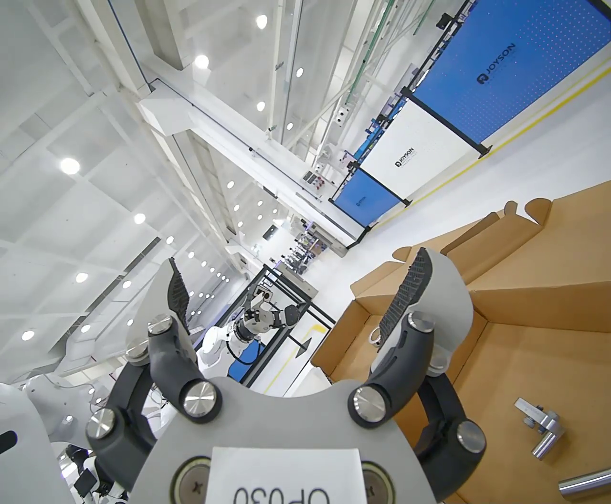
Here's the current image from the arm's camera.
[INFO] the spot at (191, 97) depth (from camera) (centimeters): 304.3
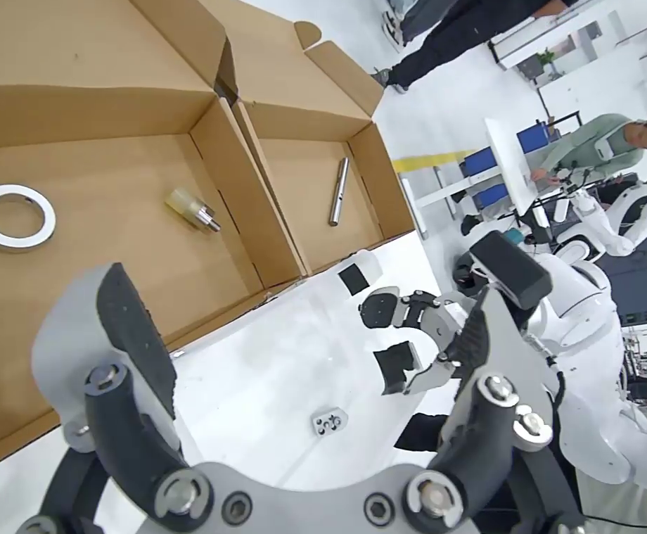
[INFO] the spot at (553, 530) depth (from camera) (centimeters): 6.6
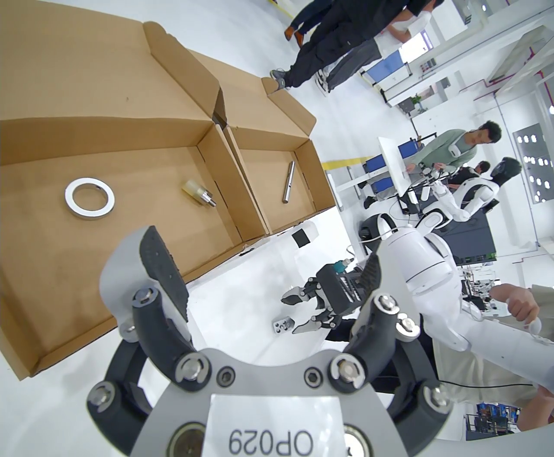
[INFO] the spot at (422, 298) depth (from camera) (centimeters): 36.2
